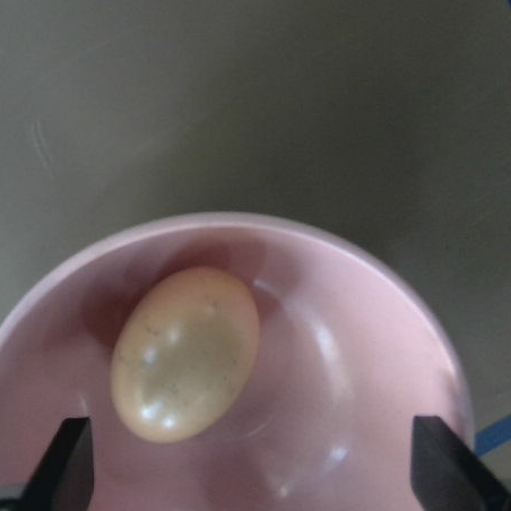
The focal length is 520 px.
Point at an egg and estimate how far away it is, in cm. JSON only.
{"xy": [185, 349], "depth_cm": 15.7}
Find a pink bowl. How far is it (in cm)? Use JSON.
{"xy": [356, 358], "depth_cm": 17.0}
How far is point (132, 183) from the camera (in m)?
0.18
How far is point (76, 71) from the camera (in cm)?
17.1
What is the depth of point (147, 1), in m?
0.17
